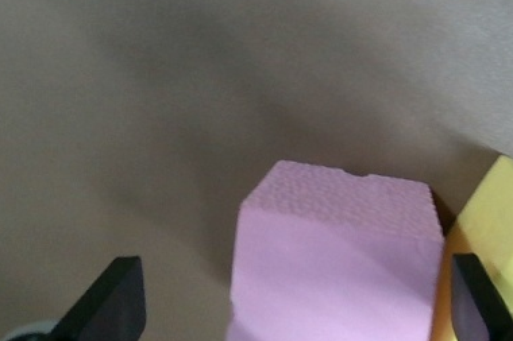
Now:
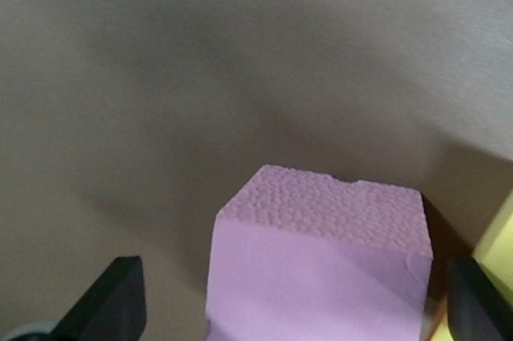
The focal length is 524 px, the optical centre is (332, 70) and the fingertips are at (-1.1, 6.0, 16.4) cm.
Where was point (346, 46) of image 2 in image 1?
[334, 35]
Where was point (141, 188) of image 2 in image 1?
[157, 179]
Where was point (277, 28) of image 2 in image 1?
[271, 19]
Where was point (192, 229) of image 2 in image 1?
[210, 220]
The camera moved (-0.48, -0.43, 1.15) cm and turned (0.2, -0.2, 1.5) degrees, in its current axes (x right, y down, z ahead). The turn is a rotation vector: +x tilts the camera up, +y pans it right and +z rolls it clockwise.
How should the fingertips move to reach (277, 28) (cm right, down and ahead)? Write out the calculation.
In image 1: (271, 19)
Lens distortion: small
Corrected for the turn = (271, 19) rotated by (-0.2, 0.2, -1.5) degrees = (272, 22)
Disparity in y = 22 - 28 = -6 px, too small to triangulate
Depth by eye: about 19.4 cm
Right of the camera = (x - centre x) * depth / focal length = (277 - 332) * 19.4 / 524 = -2.0 cm
Down from the camera = (y - centre y) * depth / focal length = (28 - 70) * 19.4 / 524 = -1.6 cm
From the fingertips = (right, down, depth) - fingertips = (-2.0, -1.6, 19.4) - (-1.1, 6.0, 16.4) = (-0.9, -7.6, 3.0) cm
Between the fingers? no
